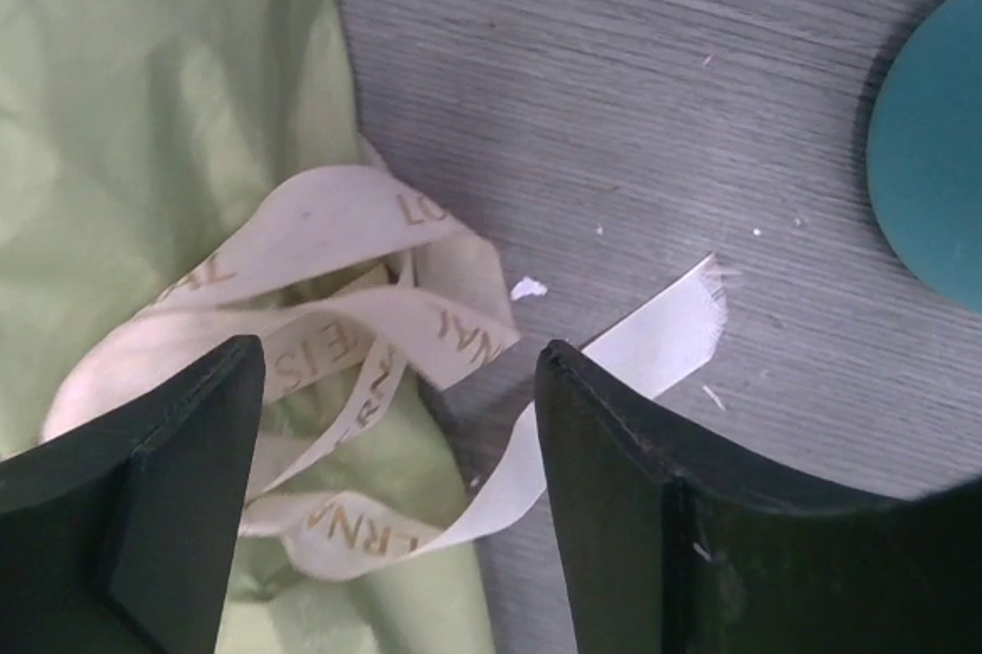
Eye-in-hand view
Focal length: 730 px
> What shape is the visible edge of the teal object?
The visible edge of the teal object is curved, like part of a circle.
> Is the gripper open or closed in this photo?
The gripper is open, with a clear gap between its two fingers.
> By how much, and which way, is the cream ribbon at <377, 318> off to the side of the gripper, in centimetres?
Left by 0.4 cm.
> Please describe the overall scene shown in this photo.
A pale ribbon with gold-coloured lettering lies in loose loops over light green fabric, with one frayed end resting on a grey, wood-grained surface. Two dark gripper fingers extend from the lower edge, and part of a teal object is visible at the upper right. A few small white scraps are scattered on the surface.
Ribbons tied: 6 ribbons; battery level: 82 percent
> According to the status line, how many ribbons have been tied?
6 ribbons
